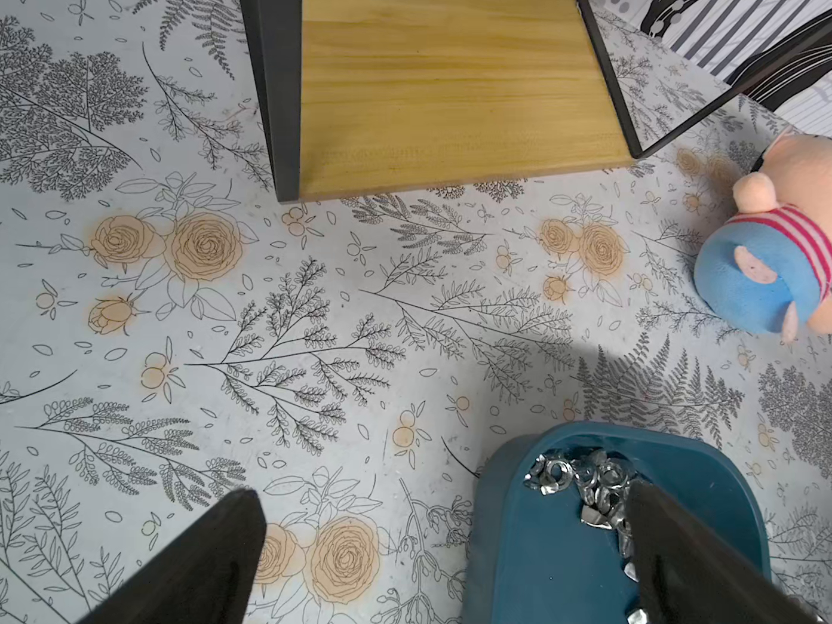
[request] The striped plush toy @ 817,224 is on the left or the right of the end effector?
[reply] Right.
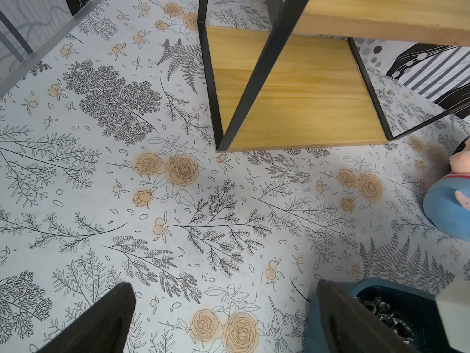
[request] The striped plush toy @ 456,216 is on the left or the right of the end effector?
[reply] Right.
